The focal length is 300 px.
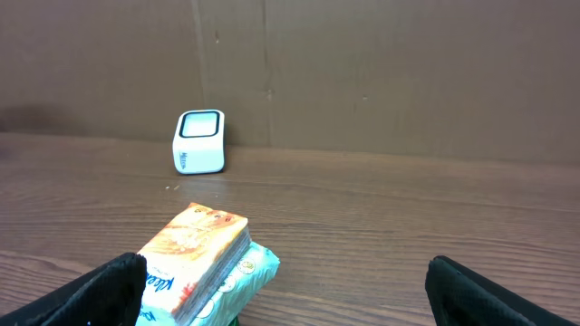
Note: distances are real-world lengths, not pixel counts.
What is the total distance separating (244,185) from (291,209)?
109 mm

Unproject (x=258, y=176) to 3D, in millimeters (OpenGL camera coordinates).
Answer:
(-52, -26, -536)

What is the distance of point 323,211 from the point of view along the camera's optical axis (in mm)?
434

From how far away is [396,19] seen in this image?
0.502 metres

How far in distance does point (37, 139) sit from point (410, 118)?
88.1 centimetres

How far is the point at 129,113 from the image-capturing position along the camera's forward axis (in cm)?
69.6

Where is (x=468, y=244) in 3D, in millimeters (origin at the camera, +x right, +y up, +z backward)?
(226, -104, -365)

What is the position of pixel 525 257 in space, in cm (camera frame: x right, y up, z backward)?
(28.0, -11.3, -34.3)

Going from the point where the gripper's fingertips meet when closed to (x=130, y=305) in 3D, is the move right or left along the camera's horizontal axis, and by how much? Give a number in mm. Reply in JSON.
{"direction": "left", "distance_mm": 47}

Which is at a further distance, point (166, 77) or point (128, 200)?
point (166, 77)

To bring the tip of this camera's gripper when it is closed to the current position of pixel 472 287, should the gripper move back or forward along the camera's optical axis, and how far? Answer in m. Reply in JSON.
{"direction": "back", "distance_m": 0.023}

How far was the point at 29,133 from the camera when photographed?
0.776 metres

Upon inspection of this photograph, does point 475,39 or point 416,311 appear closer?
point 416,311

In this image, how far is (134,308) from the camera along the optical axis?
0.090 meters

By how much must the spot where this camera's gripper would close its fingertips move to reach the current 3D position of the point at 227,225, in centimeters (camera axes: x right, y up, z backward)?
(-4.0, -0.8, -10.1)

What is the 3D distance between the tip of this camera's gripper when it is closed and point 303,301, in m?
0.229

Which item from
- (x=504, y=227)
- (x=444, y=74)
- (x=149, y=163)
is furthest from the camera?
(x=149, y=163)

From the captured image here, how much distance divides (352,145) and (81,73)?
2.117 feet

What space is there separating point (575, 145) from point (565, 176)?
6.2cm

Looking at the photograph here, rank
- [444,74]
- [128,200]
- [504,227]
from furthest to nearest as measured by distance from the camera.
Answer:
[444,74]
[128,200]
[504,227]

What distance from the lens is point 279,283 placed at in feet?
1.039

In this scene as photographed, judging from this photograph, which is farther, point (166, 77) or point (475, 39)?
point (166, 77)

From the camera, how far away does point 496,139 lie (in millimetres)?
550

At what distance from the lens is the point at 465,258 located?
0.344m

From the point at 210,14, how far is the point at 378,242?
50.4 centimetres

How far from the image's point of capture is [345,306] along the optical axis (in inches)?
11.42

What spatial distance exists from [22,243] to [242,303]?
14.40 inches
